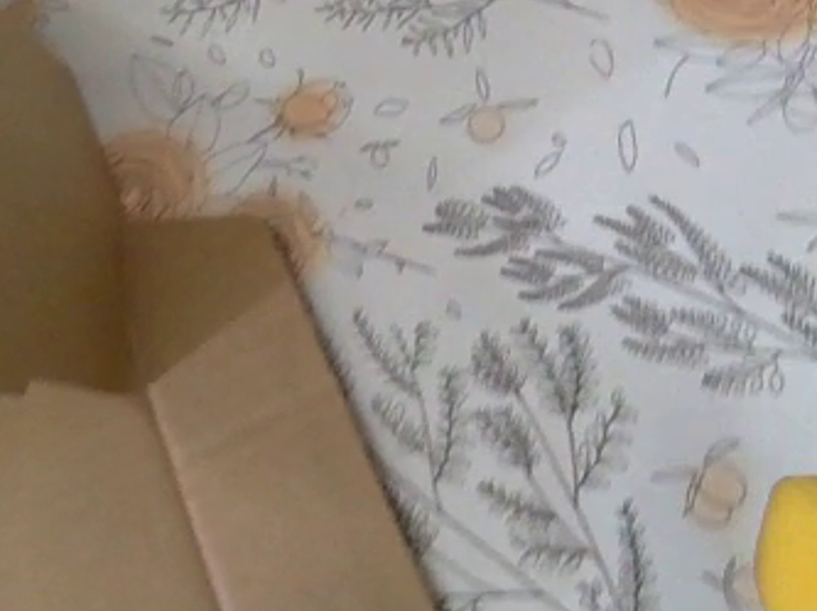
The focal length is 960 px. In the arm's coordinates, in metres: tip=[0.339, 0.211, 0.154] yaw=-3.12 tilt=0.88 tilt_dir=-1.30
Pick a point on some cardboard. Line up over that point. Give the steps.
Cardboard: at (143, 553)
Where the gripper would land: (456, 550)
Error right in the picture ≈ -0.076 m
Error up in the picture ≈ 0.001 m
Picture right, in the arm's axes = (cos(yaw), sin(yaw)) = (cos(-3.12), sin(-3.12)) = (-1.000, -0.022)
Picture up, in the arm's axes = (-sin(yaw), cos(yaw)) = (0.022, -1.000)
Move = error right × picture right + error up × picture up = -0.076 × (-1.000, -0.022) + 0.001 × (0.022, -1.000) = (0.076, 0.001) m
Goal = tip + move = (0.339, 0.211) + (0.076, 0.001) = (0.415, 0.212) m
Distance to move = √(0.076² + 0.001²) = 0.076 m
Already lined up (within 0.02 m)? 0.076 ≥ 0.02, so no
